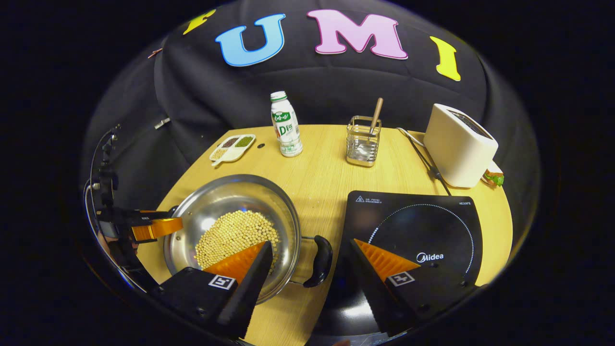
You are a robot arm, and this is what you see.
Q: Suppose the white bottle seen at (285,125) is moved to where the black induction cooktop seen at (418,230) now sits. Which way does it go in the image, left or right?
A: right
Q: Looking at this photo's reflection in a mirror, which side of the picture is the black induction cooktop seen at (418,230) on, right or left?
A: left
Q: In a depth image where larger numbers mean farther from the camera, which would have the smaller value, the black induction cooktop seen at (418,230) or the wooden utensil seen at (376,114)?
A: the black induction cooktop
